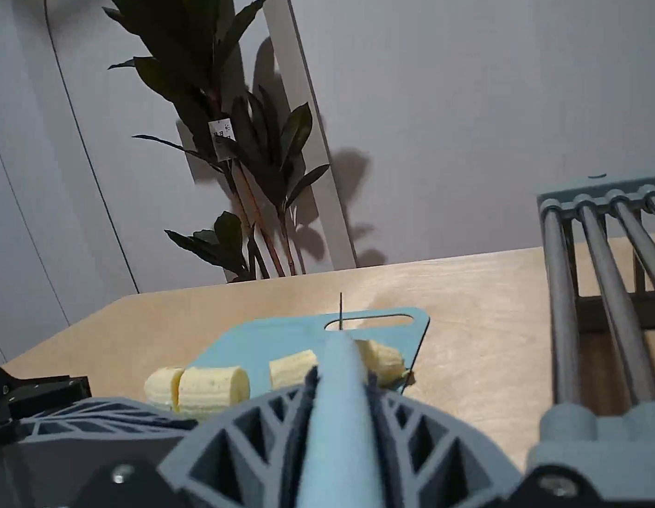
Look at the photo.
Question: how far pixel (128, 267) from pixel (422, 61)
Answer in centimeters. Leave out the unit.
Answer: 180

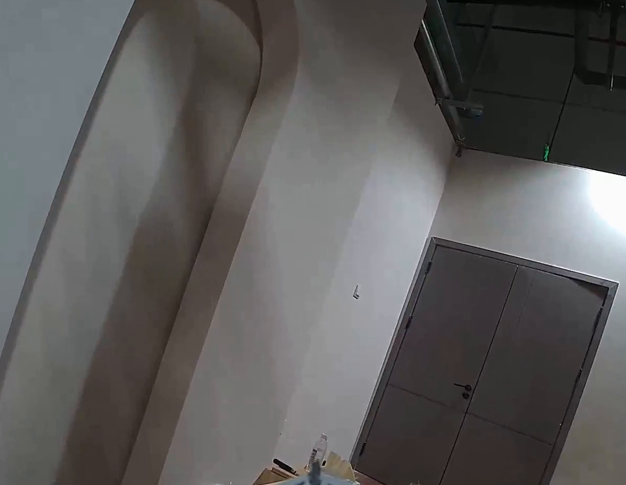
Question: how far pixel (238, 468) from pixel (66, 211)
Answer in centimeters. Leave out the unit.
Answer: 141

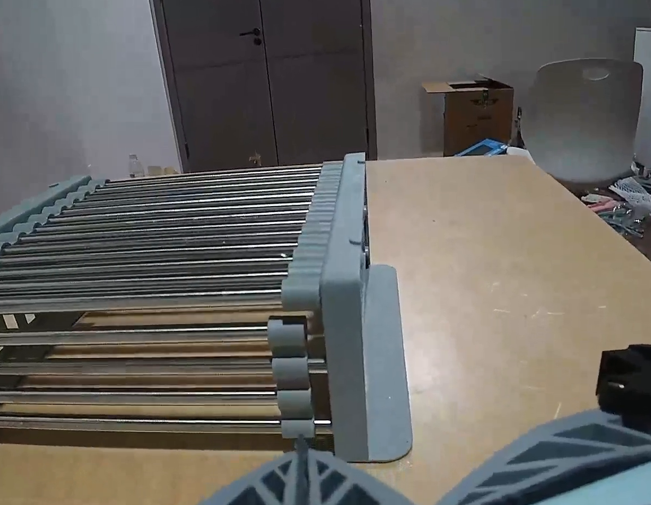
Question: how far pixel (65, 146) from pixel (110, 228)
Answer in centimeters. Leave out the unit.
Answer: 226

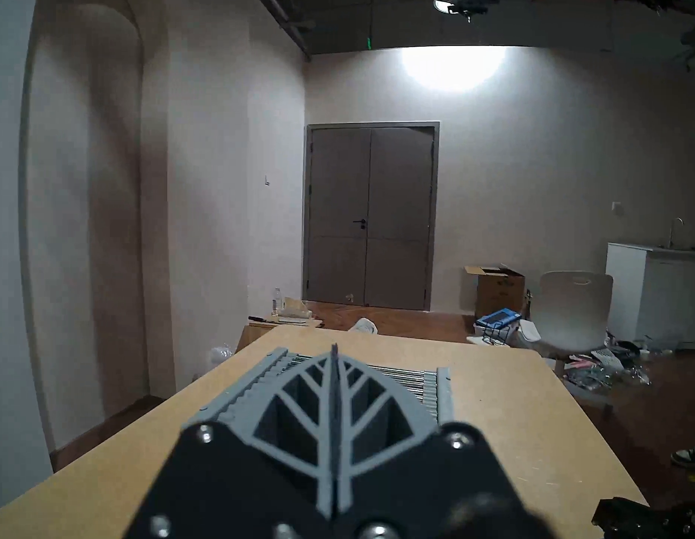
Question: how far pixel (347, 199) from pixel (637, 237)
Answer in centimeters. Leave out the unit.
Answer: 325

